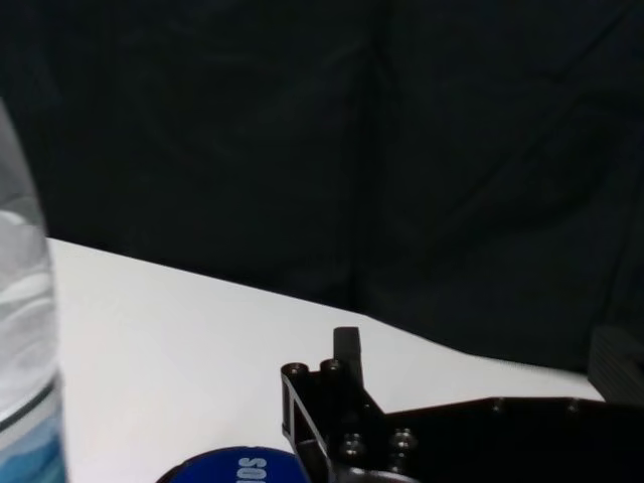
The range from the camera to the point at <56, 95> is 46.2 centimetres.
The camera is separated from the point at <364, 102> by 41.0 centimetres.
The camera depth at the point at <442, 90> is 37.3 centimetres.
From the viewpoint of this photo, the point at <451, 226> is 40.0 centimetres away.
